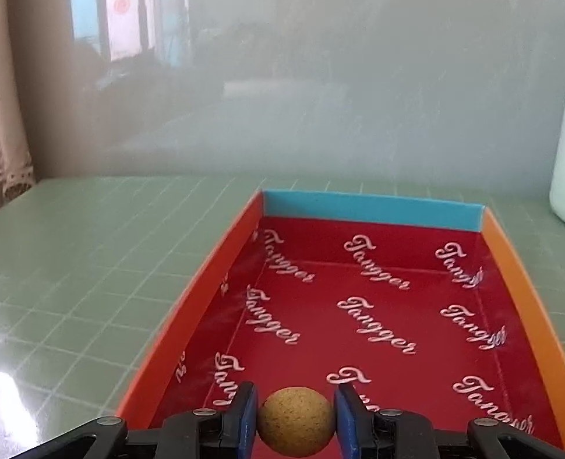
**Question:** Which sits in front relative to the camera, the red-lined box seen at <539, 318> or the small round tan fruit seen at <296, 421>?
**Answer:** The small round tan fruit

